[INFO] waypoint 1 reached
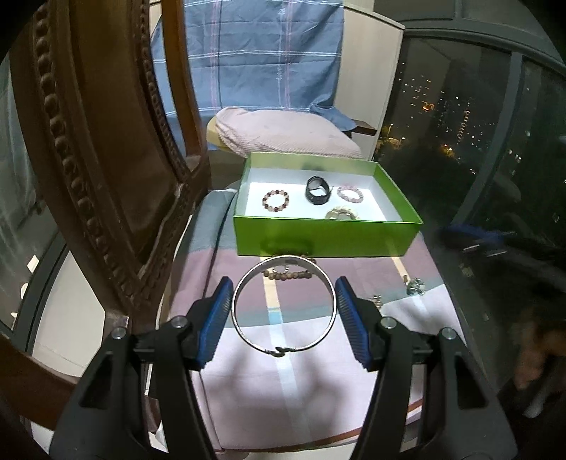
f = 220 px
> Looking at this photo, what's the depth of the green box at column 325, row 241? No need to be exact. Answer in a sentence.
Looking through the camera, the green box at column 325, row 241 is about 29 cm away.
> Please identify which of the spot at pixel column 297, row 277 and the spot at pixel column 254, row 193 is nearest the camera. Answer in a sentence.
Of the spot at pixel column 297, row 277 and the spot at pixel column 254, row 193, the camera is closer to the spot at pixel column 297, row 277.
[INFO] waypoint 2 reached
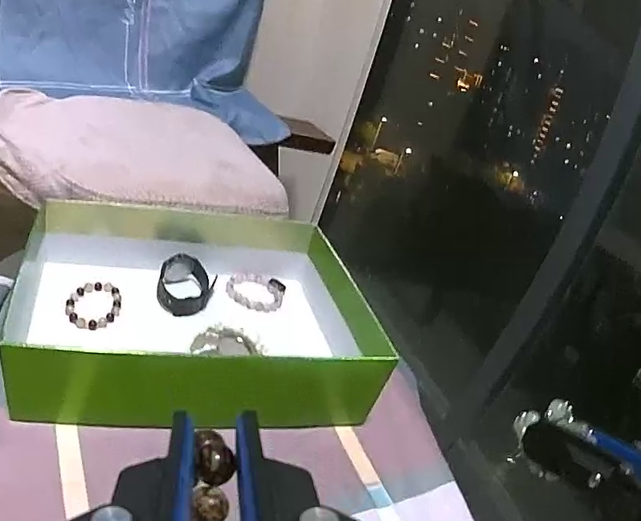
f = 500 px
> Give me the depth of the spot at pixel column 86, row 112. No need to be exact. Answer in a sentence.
From the lens, the spot at pixel column 86, row 112 is about 60 cm away.
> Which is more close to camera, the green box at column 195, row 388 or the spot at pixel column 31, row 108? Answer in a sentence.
The nearer to the camera, of the green box at column 195, row 388 and the spot at pixel column 31, row 108, is the green box at column 195, row 388.
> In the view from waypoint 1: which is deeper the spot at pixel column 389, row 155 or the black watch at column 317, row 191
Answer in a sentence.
In terms of distance to the camera, between the spot at pixel column 389, row 155 and the black watch at column 317, row 191 the larger belongs to the spot at pixel column 389, row 155.
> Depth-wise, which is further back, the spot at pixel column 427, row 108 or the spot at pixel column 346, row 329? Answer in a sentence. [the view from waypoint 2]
Given the spot at pixel column 427, row 108 and the spot at pixel column 346, row 329, the farther one from the lens is the spot at pixel column 427, row 108.
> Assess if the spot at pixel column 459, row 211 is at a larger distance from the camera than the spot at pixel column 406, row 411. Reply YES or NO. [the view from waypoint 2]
YES
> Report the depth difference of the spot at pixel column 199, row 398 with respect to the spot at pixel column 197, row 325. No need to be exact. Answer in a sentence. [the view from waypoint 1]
The additional distance from the camera to the spot at pixel column 199, row 398, beyond the spot at pixel column 197, row 325, is 7 cm.
